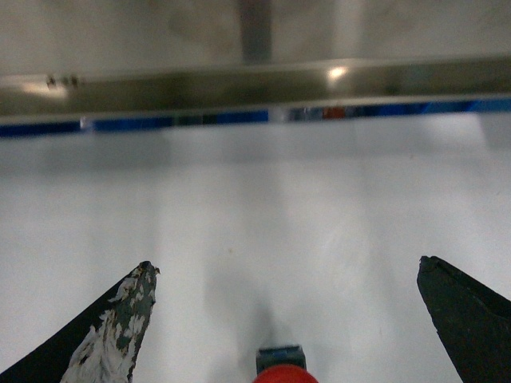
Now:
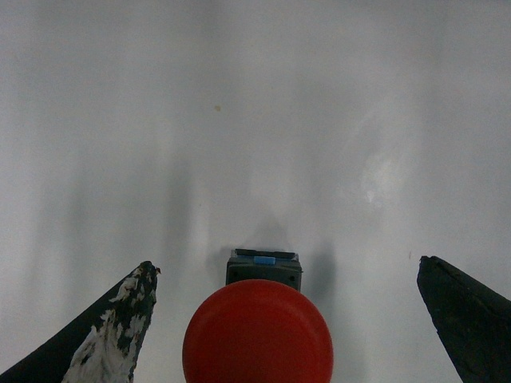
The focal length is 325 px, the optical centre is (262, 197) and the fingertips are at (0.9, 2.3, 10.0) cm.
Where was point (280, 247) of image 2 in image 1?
[288, 342]
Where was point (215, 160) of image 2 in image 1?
[234, 287]
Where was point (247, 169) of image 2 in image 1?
[257, 289]
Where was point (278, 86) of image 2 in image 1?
[269, 230]
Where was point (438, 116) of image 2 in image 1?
[376, 230]
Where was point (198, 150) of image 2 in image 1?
[221, 281]
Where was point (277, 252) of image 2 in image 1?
[287, 347]
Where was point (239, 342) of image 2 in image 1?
out of view
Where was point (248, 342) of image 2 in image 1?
out of view
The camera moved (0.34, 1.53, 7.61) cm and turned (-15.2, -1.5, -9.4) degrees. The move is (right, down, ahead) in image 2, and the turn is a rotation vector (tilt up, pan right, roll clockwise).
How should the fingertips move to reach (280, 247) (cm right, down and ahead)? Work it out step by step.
In image 1: (288, 342)
Lens distortion: small
Corrected for the turn = (288, 342) rotated by (15.2, 1.5, 9.4) degrees = (279, 251)
Disparity in y = 251 - 247 = 4 px, too small to triangulate
Depth ≈ 15.1 cm
Right of the camera = (x - centre x) * depth / focal length = (280 - 262) * 15.1 / 325 = 0.8 cm
Down from the camera = (y - centre y) * depth / focal length = (247 - 197) * 15.1 / 325 = 2.3 cm
From the fingertips = (right, down, depth) - fingertips = (0.8, 2.3, 15.1) - (0.9, 2.3, 10.0) = (-0.1, 0.0, 5.1) cm
Is that point where the fingertips would close? no
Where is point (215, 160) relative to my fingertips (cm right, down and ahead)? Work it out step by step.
In image 1: (234, 287)
Lens distortion: small
Corrected for the turn = (234, 287) rotated by (15.2, 1.5, 9.4) degrees = (237, 194)
Disparity in y = 194 - 160 = 34 px
Pixels from centre = 194 - 197 = -3 px
Depth = (focal length * move down - pixels from centre * move ahead) / disparity = (325 * 1.53 - (-3) * 7.61) / 34 = (497.25 - (-22.83)) / 34 = 520.08 / 34 = 15.3 cm
Right of the camera = (x - centre x) * depth / focal length = (215 - 262) * 15.3 / 325 = -2.2 cm
Down from the camera = (y - centre y) * depth / focal length = (160 - 197) * 15.3 / 325 = -1.7 cm
From the fingertips = (right, down, depth) - fingertips = (-2.2, -1.7, 15.3) - (0.9, 2.3, 10.0) = (-3.1, -4.0, 5.3) cm
Is that point where the fingertips would close? no
